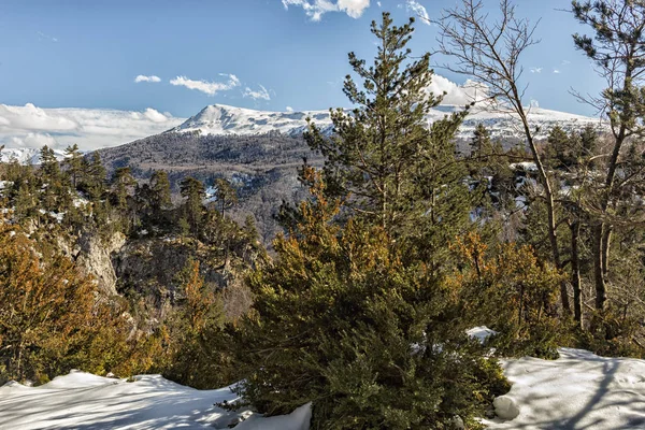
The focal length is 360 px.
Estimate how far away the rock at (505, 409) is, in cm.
373.3
